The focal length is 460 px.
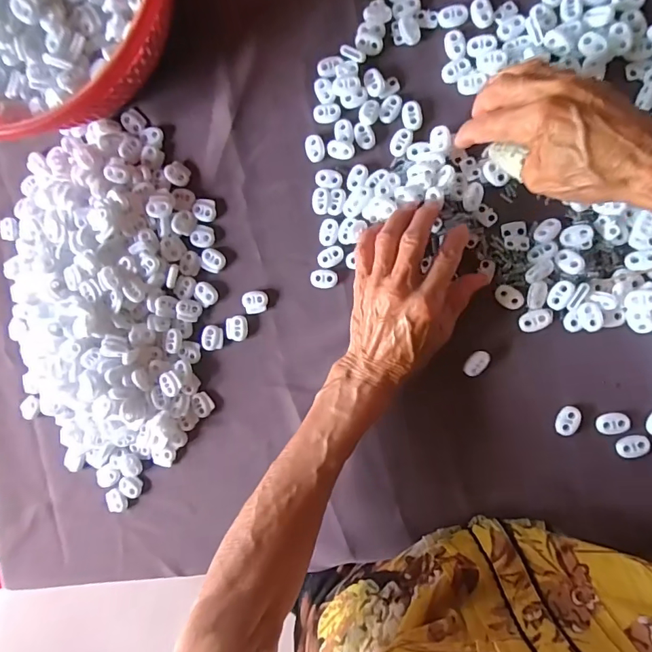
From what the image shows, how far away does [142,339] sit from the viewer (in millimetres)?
404

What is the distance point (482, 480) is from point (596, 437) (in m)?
0.092

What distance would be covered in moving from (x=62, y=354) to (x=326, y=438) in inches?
9.77

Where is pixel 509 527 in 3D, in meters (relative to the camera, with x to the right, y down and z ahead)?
(0.135, 0.149, 0.337)

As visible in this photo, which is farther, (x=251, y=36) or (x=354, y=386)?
(x=251, y=36)

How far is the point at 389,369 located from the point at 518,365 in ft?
0.349

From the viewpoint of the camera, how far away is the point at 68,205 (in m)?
0.401

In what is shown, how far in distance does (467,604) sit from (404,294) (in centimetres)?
22.4

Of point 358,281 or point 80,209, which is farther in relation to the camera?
point 80,209

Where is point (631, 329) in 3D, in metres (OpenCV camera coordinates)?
(0.229, 0.003, 0.342)

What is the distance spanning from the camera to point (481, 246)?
36.1cm

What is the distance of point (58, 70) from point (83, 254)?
14.0cm

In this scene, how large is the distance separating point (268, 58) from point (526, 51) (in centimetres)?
20.7

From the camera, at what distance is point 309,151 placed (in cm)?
38.6

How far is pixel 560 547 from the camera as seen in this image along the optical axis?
31.9 cm

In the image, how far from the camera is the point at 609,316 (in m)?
0.343

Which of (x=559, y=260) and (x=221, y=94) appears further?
(x=221, y=94)

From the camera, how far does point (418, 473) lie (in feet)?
1.231

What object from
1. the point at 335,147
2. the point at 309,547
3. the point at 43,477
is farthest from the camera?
the point at 43,477

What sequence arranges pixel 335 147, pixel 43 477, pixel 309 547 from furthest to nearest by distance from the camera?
pixel 43 477 > pixel 335 147 > pixel 309 547

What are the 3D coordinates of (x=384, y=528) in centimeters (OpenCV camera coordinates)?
(4.9, 16.9, 38.1)

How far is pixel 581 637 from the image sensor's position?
275mm

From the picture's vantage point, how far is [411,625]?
308mm
